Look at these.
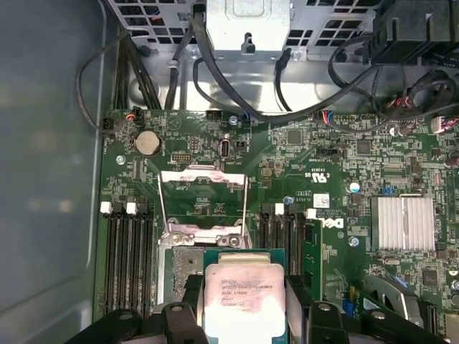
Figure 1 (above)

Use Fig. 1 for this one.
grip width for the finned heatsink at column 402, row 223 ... 5 cm
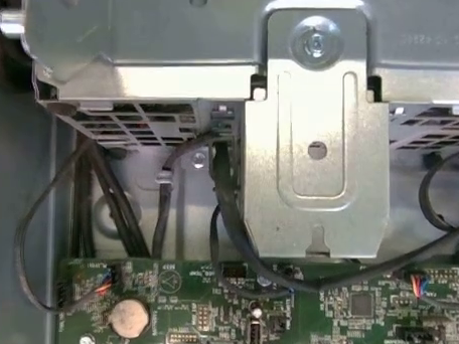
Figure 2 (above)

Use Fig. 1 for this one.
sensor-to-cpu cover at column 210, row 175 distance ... 24 cm
